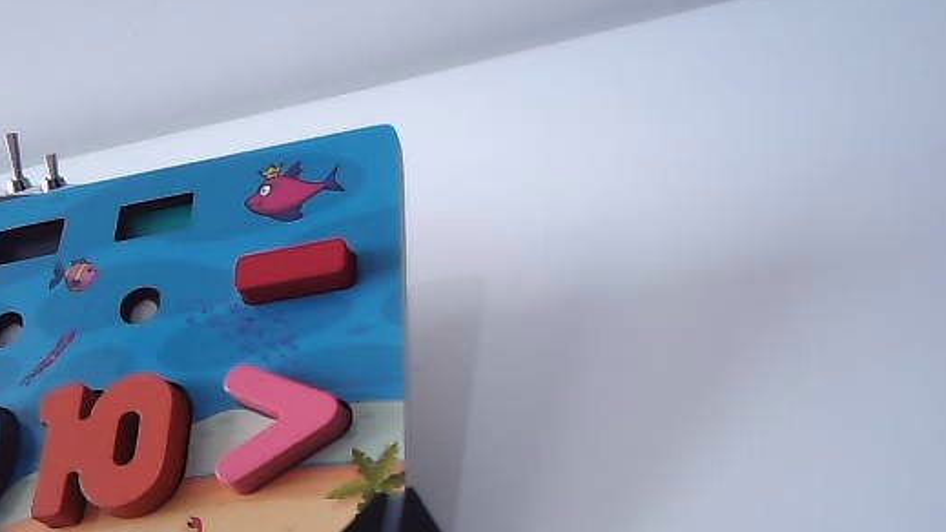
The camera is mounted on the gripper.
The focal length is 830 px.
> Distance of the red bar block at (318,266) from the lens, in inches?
8.7 inches.
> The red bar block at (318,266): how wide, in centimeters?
1.4 centimeters.
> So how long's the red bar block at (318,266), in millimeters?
34 millimeters.
